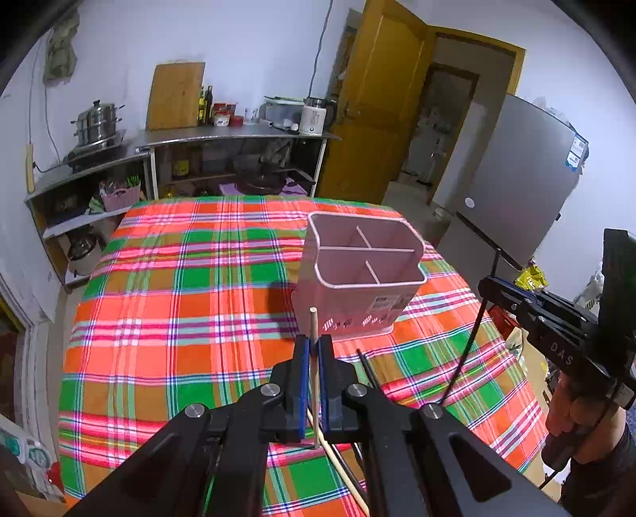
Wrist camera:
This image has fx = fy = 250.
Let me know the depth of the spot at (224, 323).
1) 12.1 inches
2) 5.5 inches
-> 1
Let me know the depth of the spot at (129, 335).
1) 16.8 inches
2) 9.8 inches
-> 2
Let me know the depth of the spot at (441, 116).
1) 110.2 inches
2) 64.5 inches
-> 1
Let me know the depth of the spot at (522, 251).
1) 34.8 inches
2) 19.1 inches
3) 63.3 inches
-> 1
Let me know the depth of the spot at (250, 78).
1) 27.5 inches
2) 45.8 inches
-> 2
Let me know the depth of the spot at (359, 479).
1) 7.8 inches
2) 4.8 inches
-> 1
